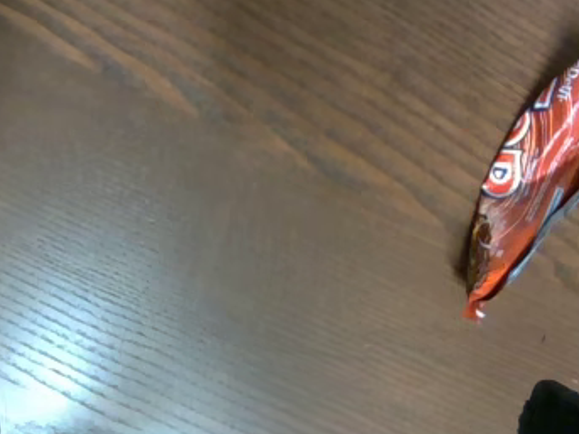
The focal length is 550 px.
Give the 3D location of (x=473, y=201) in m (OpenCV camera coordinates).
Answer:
(0.112, -0.009, 0.342)

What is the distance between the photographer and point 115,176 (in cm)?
30.3

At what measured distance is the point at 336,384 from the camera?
337 millimetres

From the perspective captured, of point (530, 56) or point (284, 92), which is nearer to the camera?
point (284, 92)

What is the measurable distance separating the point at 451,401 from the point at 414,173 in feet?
0.480

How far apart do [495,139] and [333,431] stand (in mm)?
205

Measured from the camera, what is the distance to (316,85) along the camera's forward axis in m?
0.319

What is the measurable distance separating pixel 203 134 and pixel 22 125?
0.325ft

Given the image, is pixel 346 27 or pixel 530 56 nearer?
pixel 346 27

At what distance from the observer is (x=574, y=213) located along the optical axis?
35.5 centimetres

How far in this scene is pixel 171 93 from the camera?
1.001ft

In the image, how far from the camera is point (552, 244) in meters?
0.354

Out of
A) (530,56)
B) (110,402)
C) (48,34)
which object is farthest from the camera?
(530,56)

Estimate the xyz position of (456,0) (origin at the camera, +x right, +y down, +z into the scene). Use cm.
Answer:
(9.8, -12.8, 33.0)

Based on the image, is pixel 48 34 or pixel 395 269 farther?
pixel 395 269

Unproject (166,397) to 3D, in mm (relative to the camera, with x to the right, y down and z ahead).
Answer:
(-73, 107, 319)

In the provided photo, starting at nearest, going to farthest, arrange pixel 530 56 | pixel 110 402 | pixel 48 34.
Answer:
pixel 48 34, pixel 110 402, pixel 530 56

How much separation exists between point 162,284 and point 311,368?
10.3 cm

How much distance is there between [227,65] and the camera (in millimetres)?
309

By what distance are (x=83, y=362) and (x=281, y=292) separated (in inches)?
4.77

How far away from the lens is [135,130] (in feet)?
0.995

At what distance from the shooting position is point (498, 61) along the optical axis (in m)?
0.337

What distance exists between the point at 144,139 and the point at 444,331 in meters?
0.216
